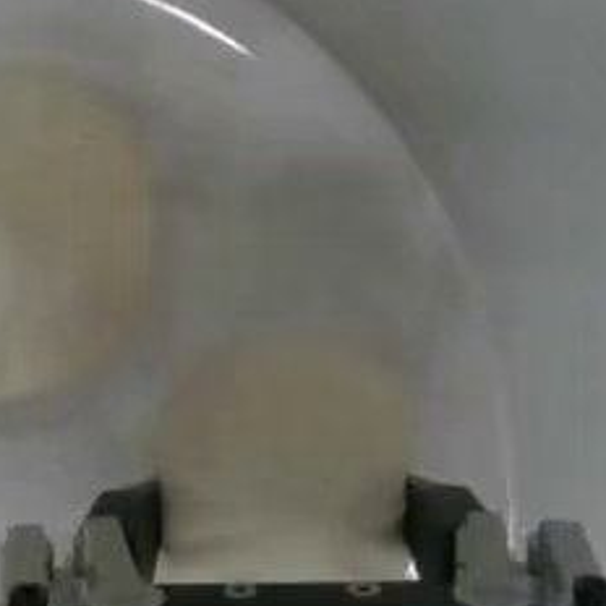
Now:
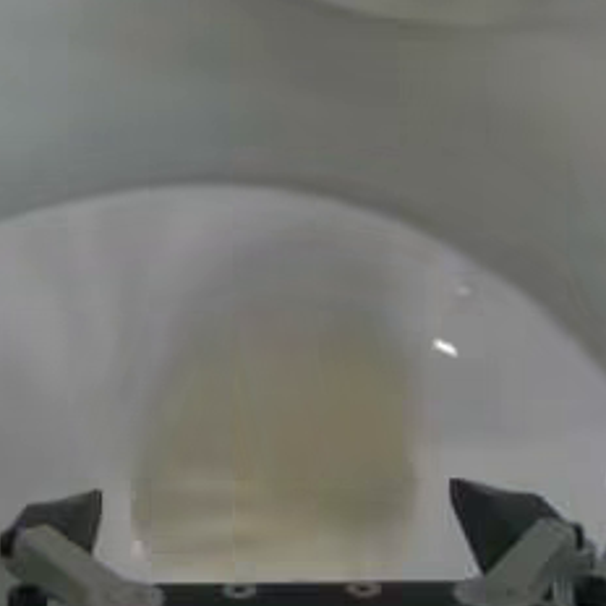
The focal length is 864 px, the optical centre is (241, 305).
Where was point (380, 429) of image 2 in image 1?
[124, 180]
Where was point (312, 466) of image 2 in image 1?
[40, 219]
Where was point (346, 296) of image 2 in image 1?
[69, 6]
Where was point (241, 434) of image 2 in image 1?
out of view
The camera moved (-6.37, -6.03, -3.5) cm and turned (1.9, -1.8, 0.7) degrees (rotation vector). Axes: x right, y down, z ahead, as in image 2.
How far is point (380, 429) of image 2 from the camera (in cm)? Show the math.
Match in image 1: (124, 180)
Lens distortion: small
Corrected for the turn = (124, 180) rotated by (-1.9, 1.8, -0.7) degrees = (151, 211)
Disparity in x = 151 - 380 = -229 px
Pixels from centre = 151 - 241 = -90 px
Depth = (focal length * move right - pixels from centre * move ahead) / disparity = (864 * (-6.37) - (-90) * (-3.5)) / (-229) = (-5503.68 - 315) / (-229) = -5818.68 / (-229) = 25.4 cm
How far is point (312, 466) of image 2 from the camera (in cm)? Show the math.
Match in image 1: (40, 219)
Lens distortion: small
Corrected for the turn = (40, 219) rotated by (-1.9, 1.8, -0.7) degrees = (68, 251)
Disparity in x = 68 - 312 = -244 px
Pixels from centre = 68 - 241 = -173 px
Depth = (focal length * move right - pixels from centre * move ahead) / disparity = (864 * (-6.37) - (-173) * (-3.5)) / (-244) = (-5503.68 - 605.5) / (-244) = -6109.18 / (-244) = 25.0 cm
